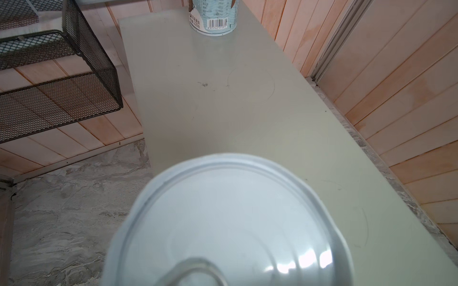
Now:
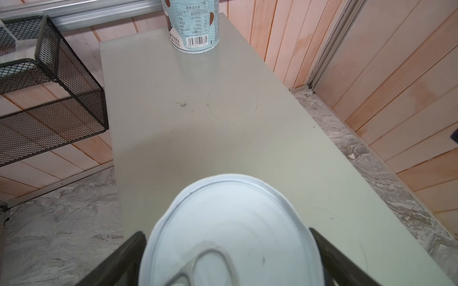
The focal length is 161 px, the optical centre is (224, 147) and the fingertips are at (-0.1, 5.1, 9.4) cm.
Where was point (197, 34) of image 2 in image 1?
[218, 17]
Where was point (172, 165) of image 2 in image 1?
[197, 138]
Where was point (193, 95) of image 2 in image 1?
[212, 76]
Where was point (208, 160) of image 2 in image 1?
[230, 137]
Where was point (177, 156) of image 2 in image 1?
[202, 131]
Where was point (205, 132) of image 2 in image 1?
[226, 111]
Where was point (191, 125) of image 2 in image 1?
[213, 104]
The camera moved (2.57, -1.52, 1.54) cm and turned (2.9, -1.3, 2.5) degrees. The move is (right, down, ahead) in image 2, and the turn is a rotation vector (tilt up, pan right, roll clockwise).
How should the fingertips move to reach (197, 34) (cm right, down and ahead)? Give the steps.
Same point in image 1: (218, 17)
Lens distortion: small
With the camera's turn undone = (218, 17) rotated by (-2.9, 1.3, -2.5) degrees = (217, 30)
Disparity in x = 217 - 197 = 20 px
Pixels from centre = 217 - 224 = -7 px
Depth = (focal length × move right - pixels from centre × move ahead) / disparity = (161 × 2.57 - (-7) × 1.54) / 20 = (413.77 - (-10.78)) / 20 = 424.55 / 20 = 21.2 cm
Right of the camera ≈ -3.6 cm
Down from the camera ≈ -14.0 cm
Offset = (right, down, depth) - fingertips = (-3.6, -14.0, 21.2) - (-0.1, 5.1, 9.4) = (-3.5, -19.1, 11.8) cm
Between the fingers? no
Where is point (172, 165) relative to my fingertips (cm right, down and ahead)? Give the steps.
Same point in image 1: (197, 138)
Lens distortion: small
With the camera's turn undone = (197, 138) rotated by (-2.9, 1.3, -2.5) degrees = (201, 147)
Disparity in x = 201 - 172 = 29 px
Pixels from centre = 201 - 224 = -23 px
Depth = (focal length × move right - pixels from centre × move ahead) / disparity = (161 × 2.57 - (-23) × 1.54) / 29 = (413.77 - (-35.42)) / 29 = 449.19 / 29 = 15.5 cm
Right of the camera = (x - centre x) × depth / focal length = (172 - 224) × 15.5 / 161 = -5.0 cm
Down from the camera = (y - centre y) × depth / focal length = (165 - 147) × 15.5 / 161 = 1.7 cm
Offset = (right, down, depth) - fingertips = (-5.0, 1.7, 15.5) - (-0.1, 5.1, 9.4) = (-4.9, -3.4, 6.1) cm
Between the fingers? no
